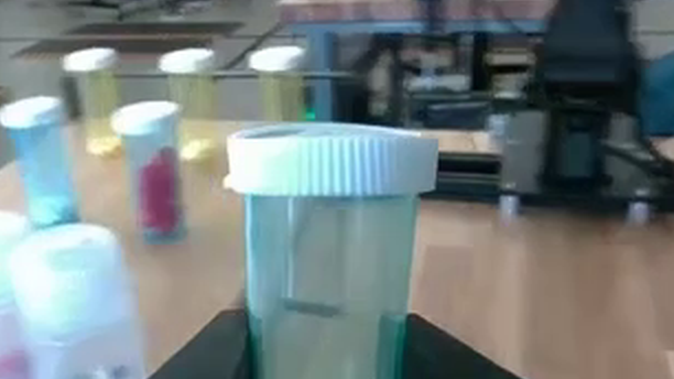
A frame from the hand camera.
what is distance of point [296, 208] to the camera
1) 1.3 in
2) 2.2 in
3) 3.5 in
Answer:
3
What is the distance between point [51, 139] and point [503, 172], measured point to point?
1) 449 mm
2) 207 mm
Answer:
1
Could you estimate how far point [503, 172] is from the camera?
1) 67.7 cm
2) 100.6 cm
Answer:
1
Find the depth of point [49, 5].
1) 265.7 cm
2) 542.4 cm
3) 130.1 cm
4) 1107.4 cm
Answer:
2
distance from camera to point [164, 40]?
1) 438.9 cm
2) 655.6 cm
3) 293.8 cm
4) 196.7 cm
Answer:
1
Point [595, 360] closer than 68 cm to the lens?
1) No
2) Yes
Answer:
2
